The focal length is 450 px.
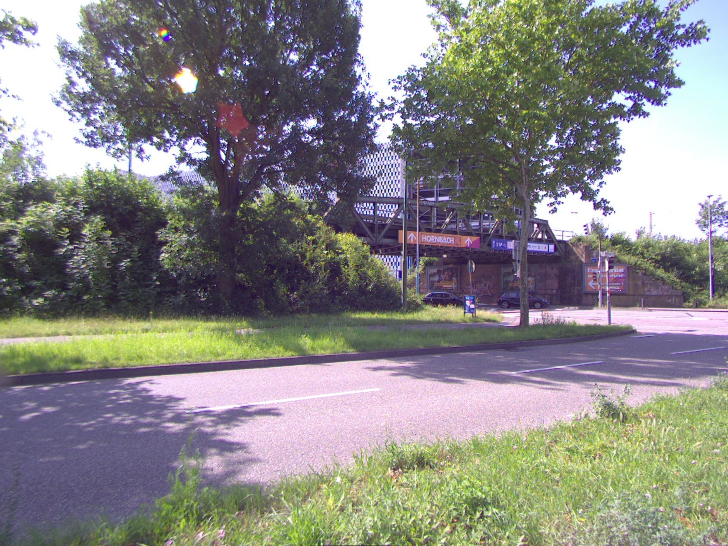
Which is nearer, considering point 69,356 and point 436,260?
point 69,356

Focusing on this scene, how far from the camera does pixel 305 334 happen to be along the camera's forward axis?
37.6 feet

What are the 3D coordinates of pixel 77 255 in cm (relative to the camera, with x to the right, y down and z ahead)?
(-1331, -81, 2070)

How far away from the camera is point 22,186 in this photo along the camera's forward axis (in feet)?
74.9

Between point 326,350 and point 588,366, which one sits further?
point 326,350

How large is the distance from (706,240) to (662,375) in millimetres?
56815

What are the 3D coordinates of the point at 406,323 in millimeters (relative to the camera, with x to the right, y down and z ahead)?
(1754, 1999, 18371)

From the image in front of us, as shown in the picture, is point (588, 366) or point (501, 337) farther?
point (501, 337)

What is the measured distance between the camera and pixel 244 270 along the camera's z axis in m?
23.0

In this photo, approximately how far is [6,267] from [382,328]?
16.1 metres

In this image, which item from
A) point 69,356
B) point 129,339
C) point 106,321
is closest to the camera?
point 69,356

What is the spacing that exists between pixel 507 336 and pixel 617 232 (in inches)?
1687

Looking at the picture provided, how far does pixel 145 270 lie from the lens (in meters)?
21.0

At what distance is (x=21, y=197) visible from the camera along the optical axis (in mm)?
22625

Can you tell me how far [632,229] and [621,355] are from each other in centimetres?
4738

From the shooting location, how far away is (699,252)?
49.0m

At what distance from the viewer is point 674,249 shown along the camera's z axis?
46896 mm

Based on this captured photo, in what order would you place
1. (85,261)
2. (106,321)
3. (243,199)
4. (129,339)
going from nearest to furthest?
(129,339), (106,321), (85,261), (243,199)

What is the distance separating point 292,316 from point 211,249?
498cm

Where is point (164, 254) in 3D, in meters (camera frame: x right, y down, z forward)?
(-8.45, -0.74, 18.86)

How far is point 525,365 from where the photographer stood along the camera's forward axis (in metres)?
9.13

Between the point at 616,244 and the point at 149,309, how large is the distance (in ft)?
150

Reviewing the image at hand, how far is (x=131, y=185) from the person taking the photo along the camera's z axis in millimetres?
23281
